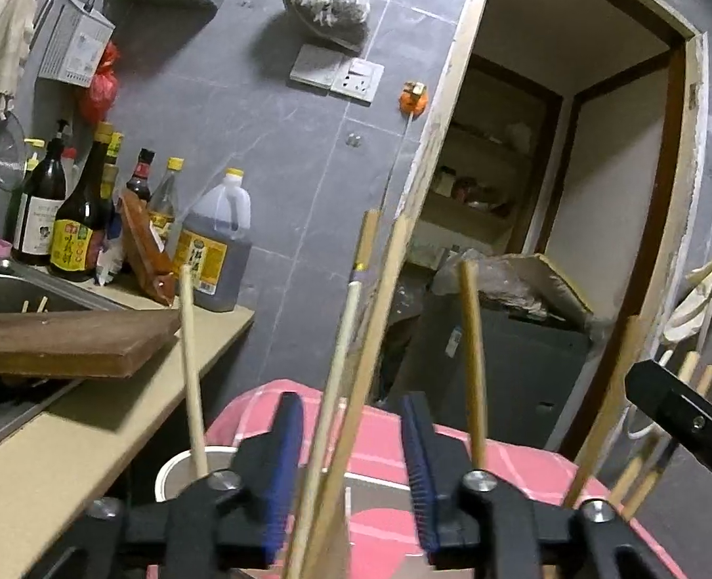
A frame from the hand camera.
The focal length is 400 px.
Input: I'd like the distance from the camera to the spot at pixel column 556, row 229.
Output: 182.6 cm
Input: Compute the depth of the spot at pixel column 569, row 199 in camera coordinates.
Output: 174.9 cm
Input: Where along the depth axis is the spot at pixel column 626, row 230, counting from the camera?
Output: 125.0 cm
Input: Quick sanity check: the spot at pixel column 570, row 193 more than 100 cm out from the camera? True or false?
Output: true
